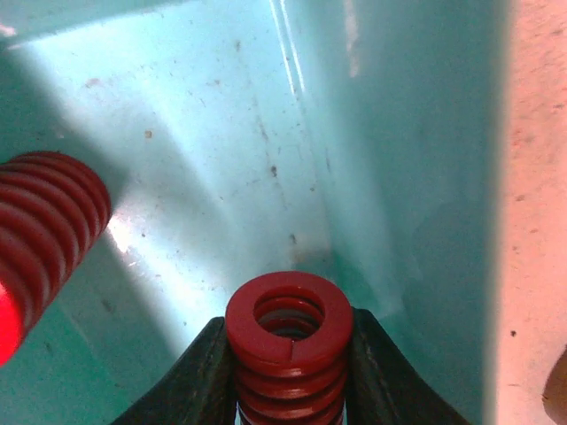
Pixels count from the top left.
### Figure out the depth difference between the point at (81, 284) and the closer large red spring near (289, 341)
3.1 centimeters.

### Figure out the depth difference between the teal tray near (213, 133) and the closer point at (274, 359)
2.7 centimeters.

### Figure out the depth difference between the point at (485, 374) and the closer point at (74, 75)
9.2 centimeters.

